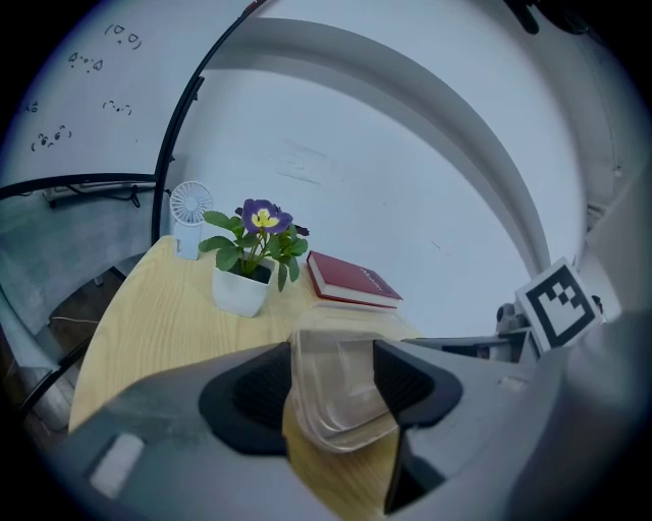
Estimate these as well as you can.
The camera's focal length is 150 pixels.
[request] What is the depth value of point (207, 210) in inches? Digits only.
[reply] 7.8
[request] What is the Euclidean distance between point (367, 160) and point (376, 381) in inches? Digits only.
[reply] 23.4
[request] What is the distance between the camera and point (451, 285) in inches? Digits only.
[reply] 26.5
[request] What depth does the camera see point (376, 381) at in inches? Digits only.
[reply] 3.9
[request] Is point (227, 311) located more distant from the camera compared to point (367, 160)? True or false?
[reply] False
[request] Please identify which of point (274, 335) and point (225, 333) is nearest the camera.
[reply] point (225, 333)
[request] Measure the straight-line distance from point (225, 333) to point (227, 311). Use inches. Digits only.
[reply] 1.3
